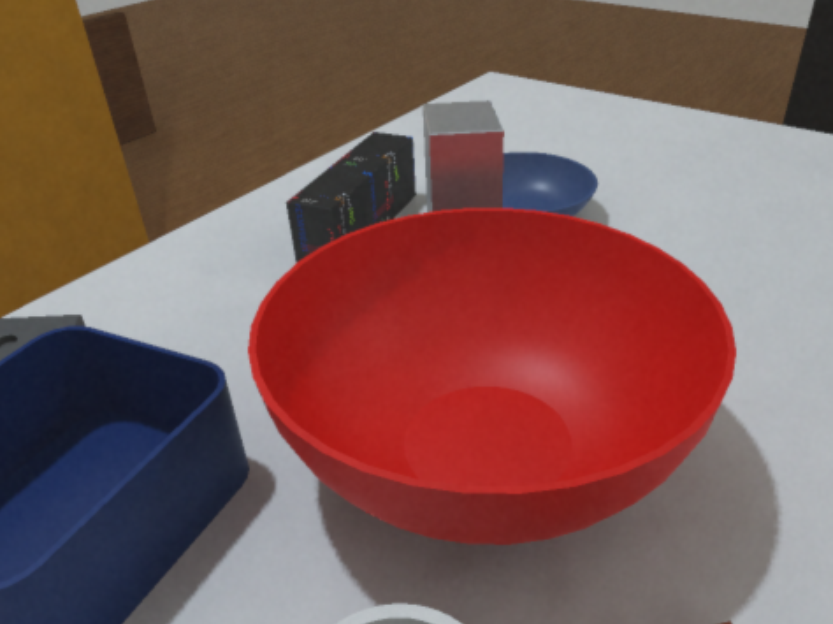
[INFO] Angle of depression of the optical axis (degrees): 34
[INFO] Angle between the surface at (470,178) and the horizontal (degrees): 90
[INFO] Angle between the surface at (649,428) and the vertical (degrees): 41
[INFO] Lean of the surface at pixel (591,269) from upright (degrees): 19
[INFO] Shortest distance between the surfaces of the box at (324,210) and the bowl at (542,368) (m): 0.086
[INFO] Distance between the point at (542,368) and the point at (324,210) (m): 0.171
